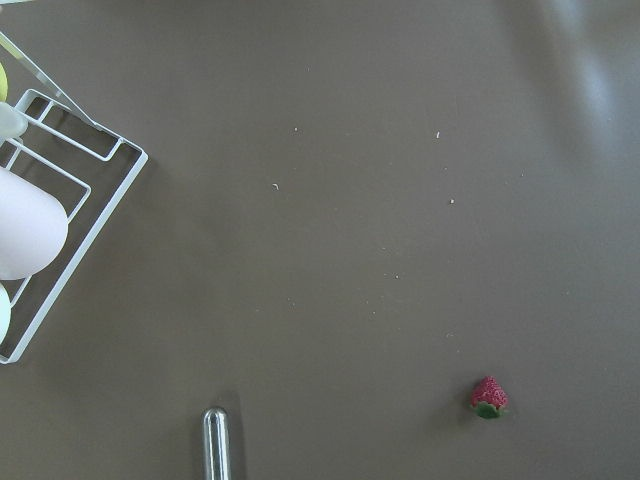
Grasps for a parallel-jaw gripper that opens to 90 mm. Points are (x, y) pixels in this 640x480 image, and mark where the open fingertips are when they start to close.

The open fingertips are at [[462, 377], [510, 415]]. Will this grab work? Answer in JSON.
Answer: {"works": true}

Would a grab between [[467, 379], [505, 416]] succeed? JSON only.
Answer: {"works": true}

